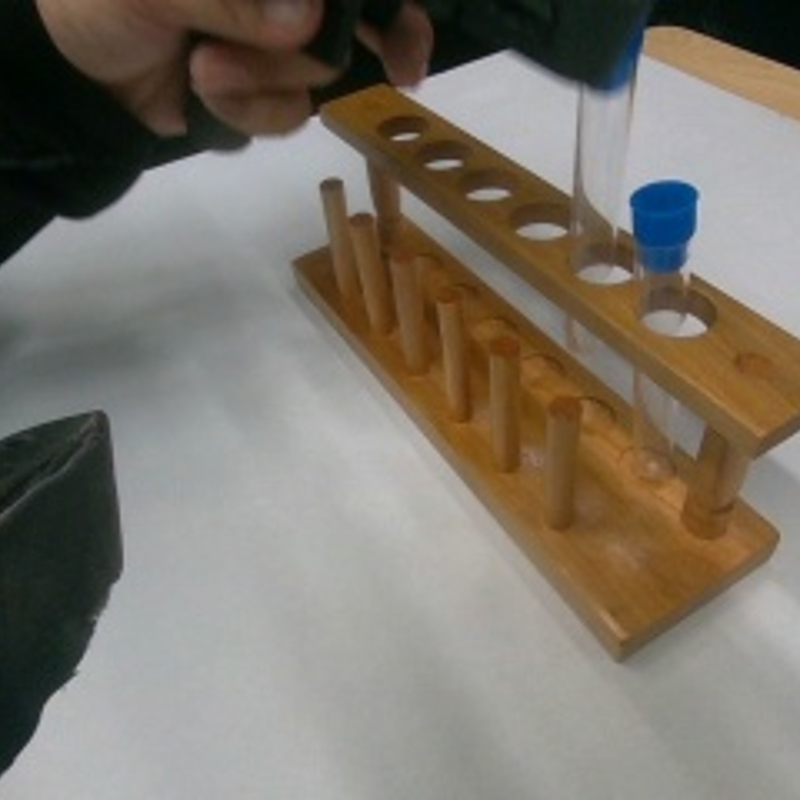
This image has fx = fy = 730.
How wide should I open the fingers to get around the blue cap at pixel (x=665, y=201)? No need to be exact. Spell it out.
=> Fifteen millimetres.
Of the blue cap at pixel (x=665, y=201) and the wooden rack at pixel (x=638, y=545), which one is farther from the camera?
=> The wooden rack.
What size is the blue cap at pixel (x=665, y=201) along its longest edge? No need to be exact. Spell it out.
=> Twenty-three millimetres.
